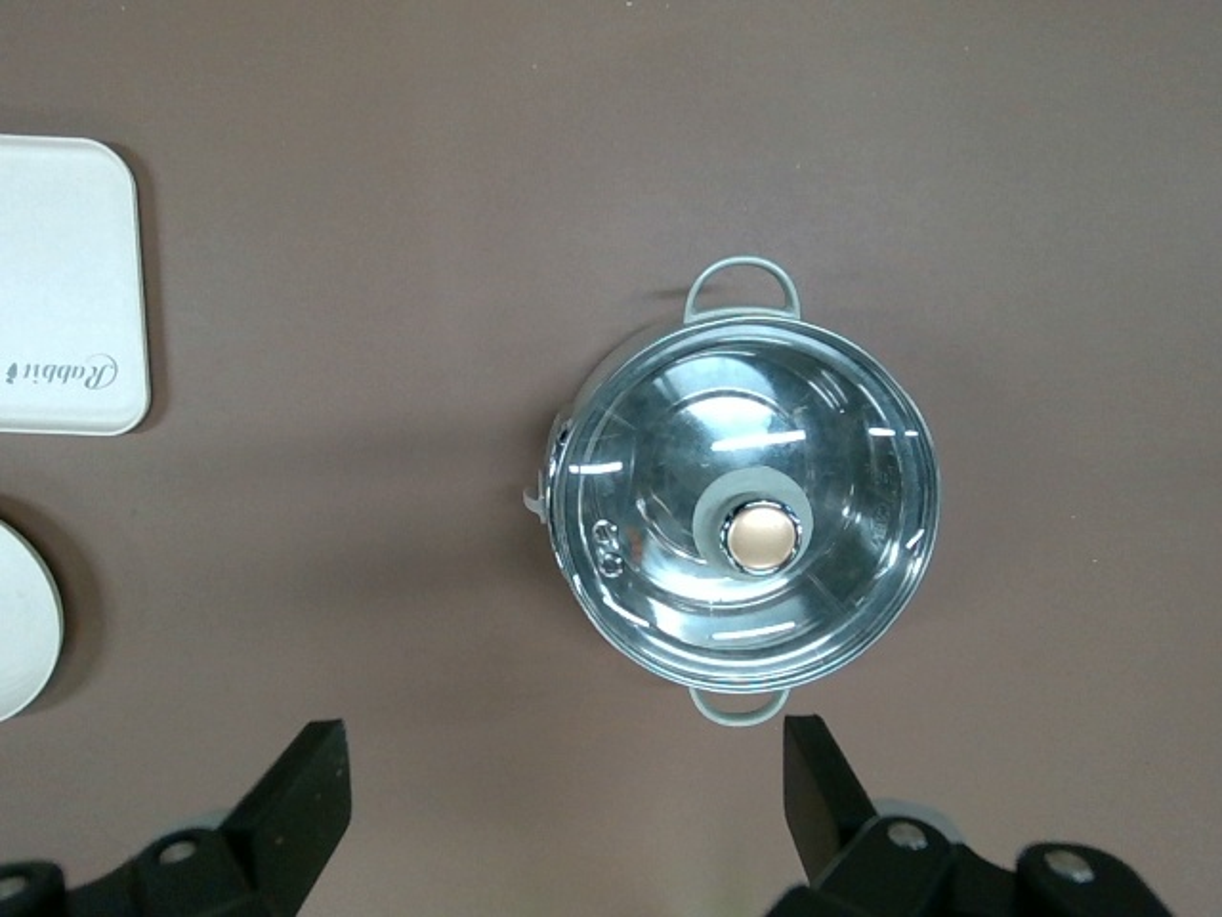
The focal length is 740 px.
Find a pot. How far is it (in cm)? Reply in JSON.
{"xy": [736, 501], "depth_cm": 41.9}
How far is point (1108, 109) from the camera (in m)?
0.545
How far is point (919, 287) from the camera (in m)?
0.569
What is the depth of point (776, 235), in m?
0.563
